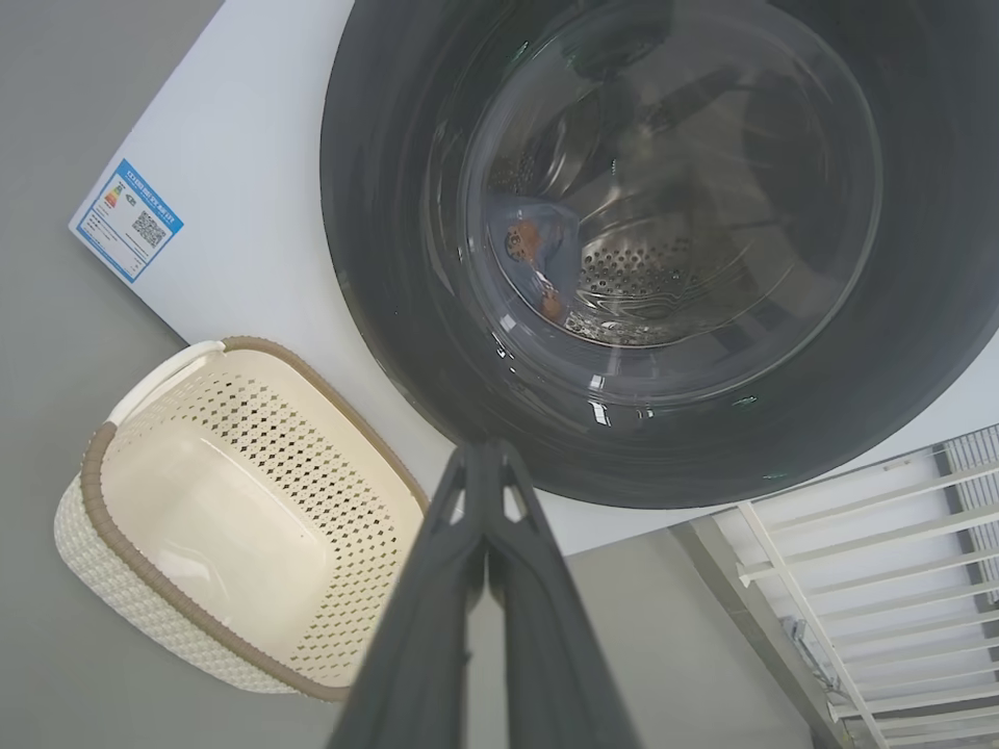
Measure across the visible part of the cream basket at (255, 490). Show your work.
True size ≈ 23.5 cm
Opposite edges: (175, 654), (314, 374)
Size in pixels = √((314 - 175)² + (654 - 374)²) = 313 px
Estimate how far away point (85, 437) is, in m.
0.407
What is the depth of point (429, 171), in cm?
35.8
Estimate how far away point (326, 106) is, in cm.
33.5
